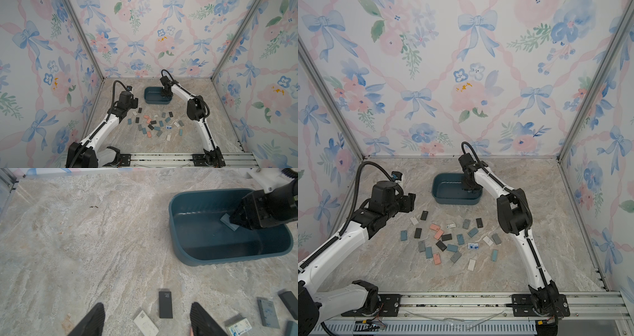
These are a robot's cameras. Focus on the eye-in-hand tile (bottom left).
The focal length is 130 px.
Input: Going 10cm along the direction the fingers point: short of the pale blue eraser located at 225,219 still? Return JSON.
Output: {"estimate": true}
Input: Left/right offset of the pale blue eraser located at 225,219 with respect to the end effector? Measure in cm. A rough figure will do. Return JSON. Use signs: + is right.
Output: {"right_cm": 20}
